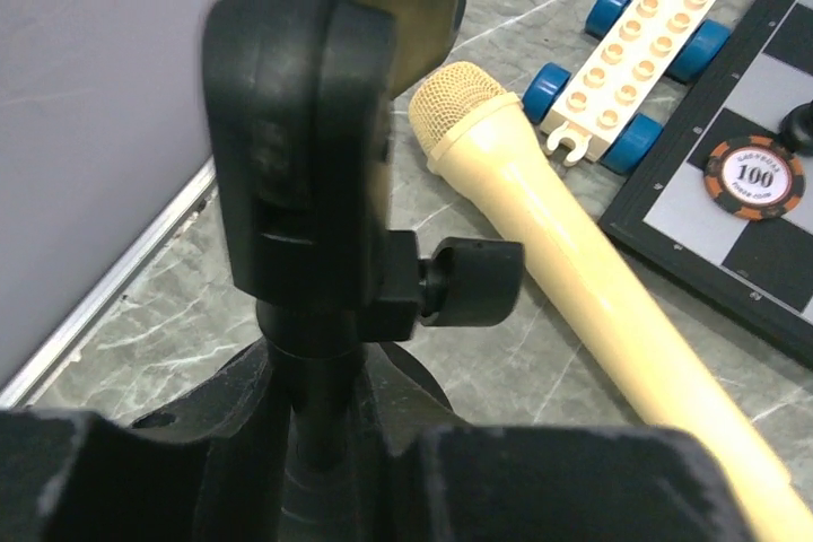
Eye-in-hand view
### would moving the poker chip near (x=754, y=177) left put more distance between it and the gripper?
No.

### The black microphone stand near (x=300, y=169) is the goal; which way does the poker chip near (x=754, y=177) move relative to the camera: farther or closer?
closer

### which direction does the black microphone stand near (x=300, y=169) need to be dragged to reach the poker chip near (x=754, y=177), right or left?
right

